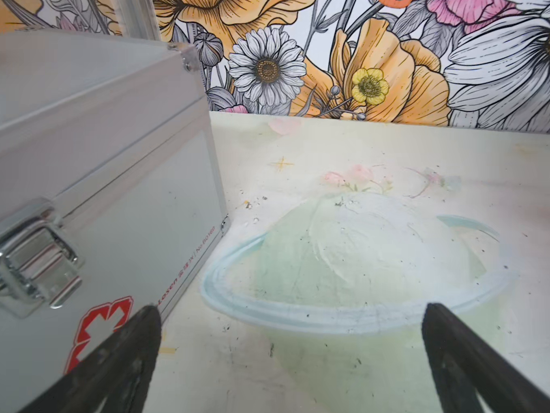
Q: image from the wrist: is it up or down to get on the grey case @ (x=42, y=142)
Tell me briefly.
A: The answer is up.
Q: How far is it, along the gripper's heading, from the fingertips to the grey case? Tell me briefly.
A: 0.033 m.
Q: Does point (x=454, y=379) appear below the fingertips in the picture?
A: Yes.
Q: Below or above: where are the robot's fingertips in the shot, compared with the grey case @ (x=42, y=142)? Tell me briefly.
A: The robot's fingertips appear below the grey case @ (x=42, y=142) in the shot.
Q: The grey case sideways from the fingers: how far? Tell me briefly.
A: For the grey case: 0.095 m to the left.
